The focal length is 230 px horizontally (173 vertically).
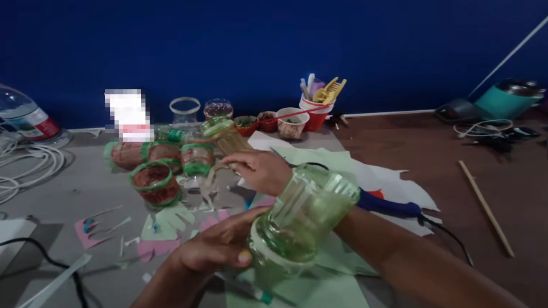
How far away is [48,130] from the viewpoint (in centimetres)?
44.8

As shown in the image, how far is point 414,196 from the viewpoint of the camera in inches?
18.32

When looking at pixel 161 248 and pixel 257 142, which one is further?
pixel 257 142

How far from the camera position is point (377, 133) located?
1.931ft

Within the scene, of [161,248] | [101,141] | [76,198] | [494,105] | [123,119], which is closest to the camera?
[161,248]

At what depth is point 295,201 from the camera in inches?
8.84

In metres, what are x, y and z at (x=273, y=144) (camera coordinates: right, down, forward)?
(-0.004, -0.031, 0.524)

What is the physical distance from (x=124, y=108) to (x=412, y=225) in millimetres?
597

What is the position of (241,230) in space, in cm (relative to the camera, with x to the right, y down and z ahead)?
(-3.9, 11.2, 28.9)

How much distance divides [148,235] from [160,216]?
3.5 cm

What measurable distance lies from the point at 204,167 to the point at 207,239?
0.607ft

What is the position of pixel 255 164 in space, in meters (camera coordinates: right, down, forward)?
(-0.026, 0.018, 0.322)

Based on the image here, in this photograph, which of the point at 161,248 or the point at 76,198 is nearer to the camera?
the point at 161,248

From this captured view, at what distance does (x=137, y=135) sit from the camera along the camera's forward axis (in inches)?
18.74

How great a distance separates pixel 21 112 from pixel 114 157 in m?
0.23

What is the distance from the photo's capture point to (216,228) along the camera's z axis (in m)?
0.29

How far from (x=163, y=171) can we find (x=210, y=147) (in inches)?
4.09

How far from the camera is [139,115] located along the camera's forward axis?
459mm

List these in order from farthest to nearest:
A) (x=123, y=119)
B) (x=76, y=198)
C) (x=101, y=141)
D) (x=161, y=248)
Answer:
(x=101, y=141) → (x=123, y=119) → (x=76, y=198) → (x=161, y=248)

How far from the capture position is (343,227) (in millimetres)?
303

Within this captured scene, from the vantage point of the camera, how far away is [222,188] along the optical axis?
44.8 centimetres

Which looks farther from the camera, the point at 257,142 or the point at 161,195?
the point at 257,142

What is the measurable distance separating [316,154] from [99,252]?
0.43 metres
